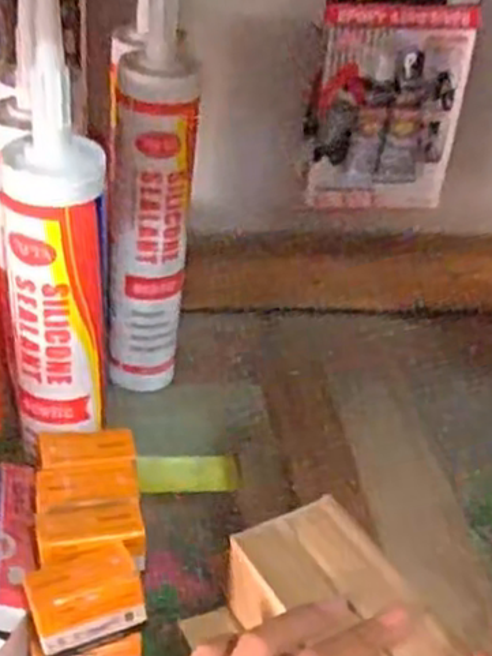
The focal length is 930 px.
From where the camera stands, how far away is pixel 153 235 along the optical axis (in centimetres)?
57.9

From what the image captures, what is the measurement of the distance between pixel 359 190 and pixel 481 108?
122 mm

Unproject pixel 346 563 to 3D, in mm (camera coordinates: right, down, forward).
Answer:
(49, 115, 446)

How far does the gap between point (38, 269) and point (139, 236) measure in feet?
0.469

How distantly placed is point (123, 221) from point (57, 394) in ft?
0.462

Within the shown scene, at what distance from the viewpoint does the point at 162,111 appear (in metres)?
0.540

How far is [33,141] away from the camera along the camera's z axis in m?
0.427

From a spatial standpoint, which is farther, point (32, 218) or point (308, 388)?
point (308, 388)

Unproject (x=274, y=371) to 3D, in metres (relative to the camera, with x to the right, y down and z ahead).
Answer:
(0.024, 0.037, 0.781)

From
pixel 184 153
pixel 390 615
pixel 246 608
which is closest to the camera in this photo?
pixel 390 615

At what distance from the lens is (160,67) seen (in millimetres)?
537

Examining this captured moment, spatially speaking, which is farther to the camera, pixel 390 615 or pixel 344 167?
pixel 344 167

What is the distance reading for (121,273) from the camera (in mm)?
594

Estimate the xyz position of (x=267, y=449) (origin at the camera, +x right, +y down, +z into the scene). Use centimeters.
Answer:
(1.8, 10.3, 78.2)

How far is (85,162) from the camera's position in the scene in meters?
0.433

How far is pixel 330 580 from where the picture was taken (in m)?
0.439

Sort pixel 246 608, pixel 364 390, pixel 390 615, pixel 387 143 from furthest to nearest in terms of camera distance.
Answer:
pixel 364 390 > pixel 387 143 > pixel 246 608 > pixel 390 615

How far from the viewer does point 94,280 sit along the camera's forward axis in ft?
1.494

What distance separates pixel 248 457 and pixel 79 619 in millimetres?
382

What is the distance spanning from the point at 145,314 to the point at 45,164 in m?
0.195

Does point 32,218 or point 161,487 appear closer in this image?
point 32,218

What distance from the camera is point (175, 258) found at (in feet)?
1.943

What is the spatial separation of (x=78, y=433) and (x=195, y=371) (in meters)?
0.308
